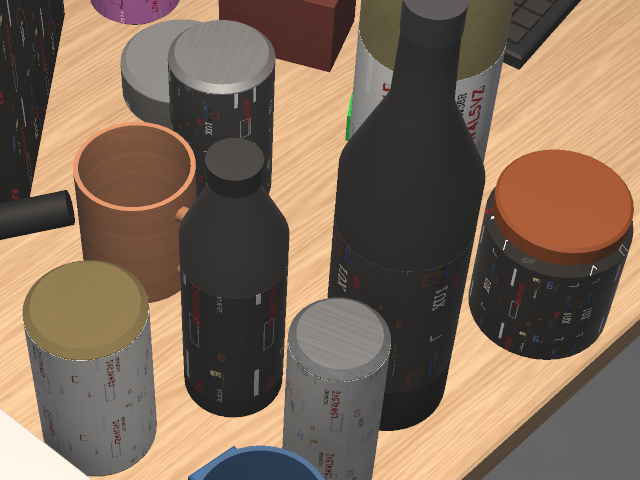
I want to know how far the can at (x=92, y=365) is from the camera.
765 mm.
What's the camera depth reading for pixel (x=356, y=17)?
1119 mm.
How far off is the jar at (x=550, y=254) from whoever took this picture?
844 mm.
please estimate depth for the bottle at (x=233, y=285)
786 mm.
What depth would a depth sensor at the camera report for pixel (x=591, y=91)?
1079 mm.
